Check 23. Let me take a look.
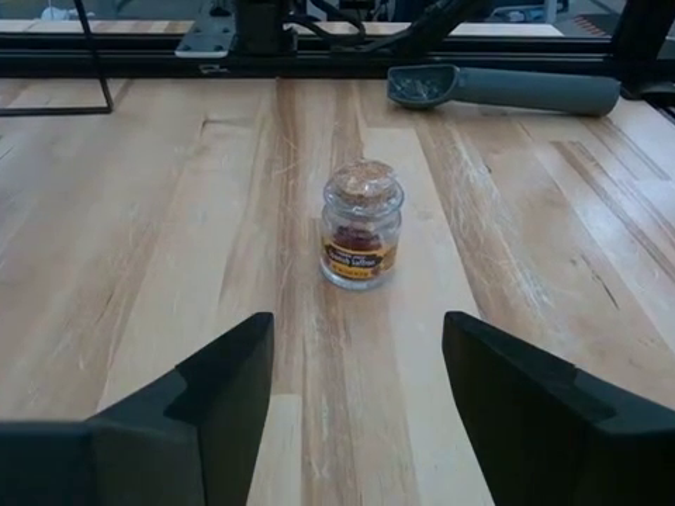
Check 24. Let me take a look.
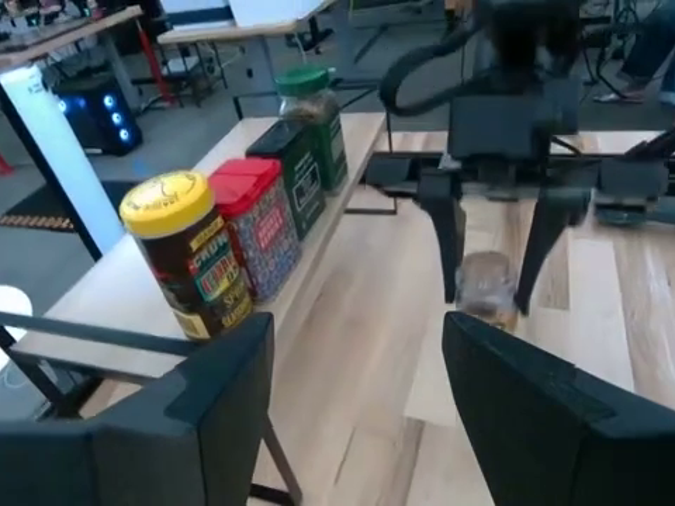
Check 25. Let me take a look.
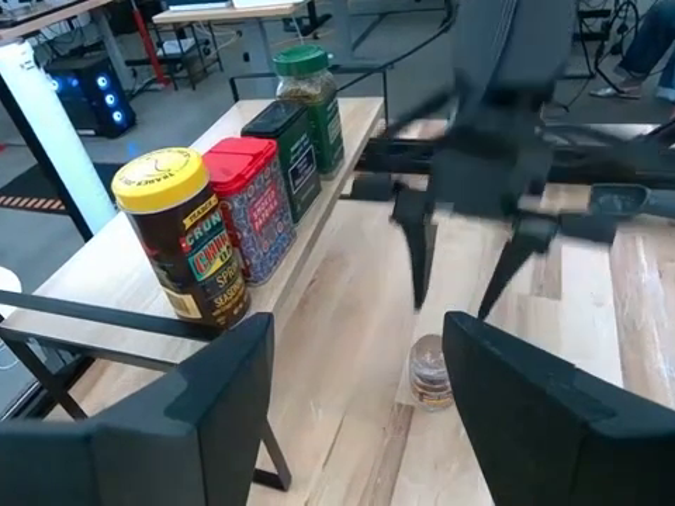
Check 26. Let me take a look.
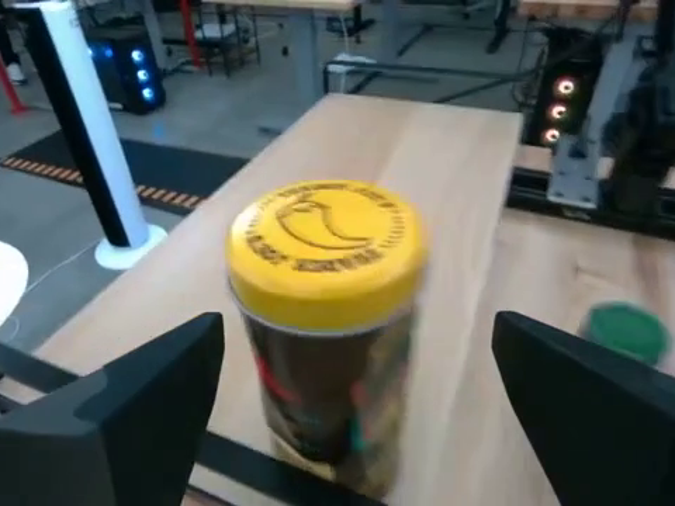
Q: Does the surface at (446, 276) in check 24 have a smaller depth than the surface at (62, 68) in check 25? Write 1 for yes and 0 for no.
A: 1
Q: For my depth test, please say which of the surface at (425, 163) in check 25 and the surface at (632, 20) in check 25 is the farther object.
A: The surface at (632, 20) in check 25.
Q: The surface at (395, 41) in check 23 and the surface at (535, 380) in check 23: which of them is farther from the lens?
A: The surface at (395, 41) in check 23.
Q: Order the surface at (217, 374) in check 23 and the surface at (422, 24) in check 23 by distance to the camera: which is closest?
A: The surface at (217, 374) in check 23.
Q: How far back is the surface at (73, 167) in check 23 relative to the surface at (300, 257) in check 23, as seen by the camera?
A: 6.3 cm.
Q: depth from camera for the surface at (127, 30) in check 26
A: 321.2 cm.
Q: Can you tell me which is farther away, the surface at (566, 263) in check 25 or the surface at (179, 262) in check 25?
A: The surface at (566, 263) in check 25.
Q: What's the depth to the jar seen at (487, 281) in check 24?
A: 31.0 cm.
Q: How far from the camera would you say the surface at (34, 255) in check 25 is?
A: 220.1 cm.
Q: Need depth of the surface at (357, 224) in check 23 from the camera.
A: 22.2 cm.
